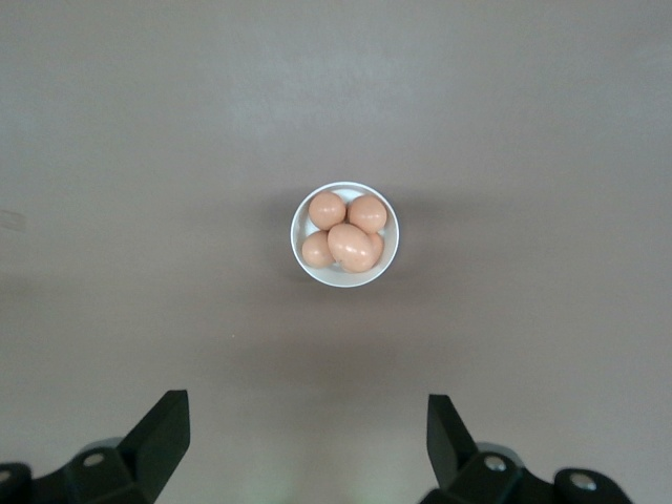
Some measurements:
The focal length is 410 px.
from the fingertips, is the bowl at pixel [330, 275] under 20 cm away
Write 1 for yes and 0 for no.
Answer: 0
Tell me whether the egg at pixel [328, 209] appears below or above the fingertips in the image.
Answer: above
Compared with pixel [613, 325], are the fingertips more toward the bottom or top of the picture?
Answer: bottom
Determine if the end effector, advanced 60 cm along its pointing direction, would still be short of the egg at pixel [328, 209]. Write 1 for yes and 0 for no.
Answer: 0
